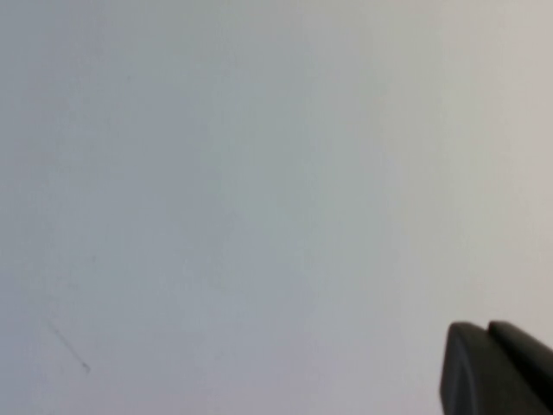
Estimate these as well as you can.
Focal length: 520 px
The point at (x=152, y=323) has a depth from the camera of 505 millimeters.
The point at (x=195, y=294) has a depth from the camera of 503 millimeters.
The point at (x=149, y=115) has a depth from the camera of 494 millimeters.
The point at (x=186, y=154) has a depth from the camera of 496 millimeters.
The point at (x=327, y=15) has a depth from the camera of 484 millimeters.
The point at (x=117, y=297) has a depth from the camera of 504 millimeters.
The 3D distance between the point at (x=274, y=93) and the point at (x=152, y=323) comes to 248 millimeters.
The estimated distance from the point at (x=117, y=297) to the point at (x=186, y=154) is 152 millimeters.
